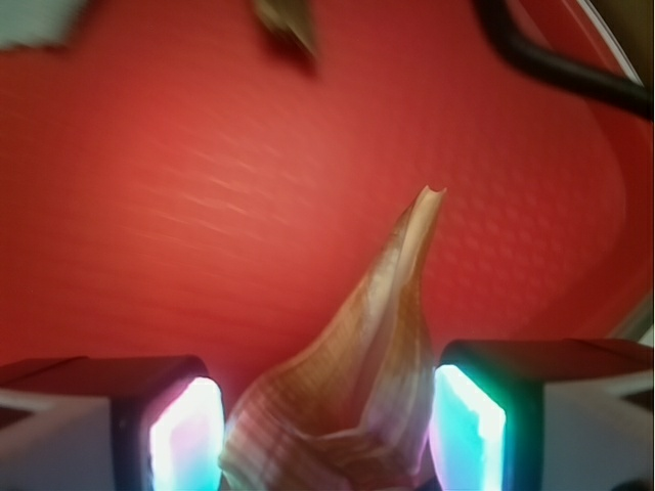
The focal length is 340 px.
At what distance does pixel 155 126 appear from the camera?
120 millimetres

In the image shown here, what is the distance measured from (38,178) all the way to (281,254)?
9.2cm

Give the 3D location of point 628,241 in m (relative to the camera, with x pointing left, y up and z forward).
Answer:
(-0.143, 0.004, 0.139)

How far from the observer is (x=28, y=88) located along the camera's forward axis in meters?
0.114

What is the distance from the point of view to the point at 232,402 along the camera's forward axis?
120mm

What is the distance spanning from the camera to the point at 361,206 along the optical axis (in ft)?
0.422

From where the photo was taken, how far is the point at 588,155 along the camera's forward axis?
0.470 feet

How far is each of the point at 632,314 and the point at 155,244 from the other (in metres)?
0.191

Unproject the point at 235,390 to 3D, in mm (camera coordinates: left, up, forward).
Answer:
(27, -50, 120)

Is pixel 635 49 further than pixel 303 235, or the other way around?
pixel 635 49

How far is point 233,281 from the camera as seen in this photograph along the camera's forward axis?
0.122 m

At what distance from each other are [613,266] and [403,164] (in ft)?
0.344

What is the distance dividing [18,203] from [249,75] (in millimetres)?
96

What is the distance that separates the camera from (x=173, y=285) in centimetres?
11.9

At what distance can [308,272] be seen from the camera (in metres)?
0.125
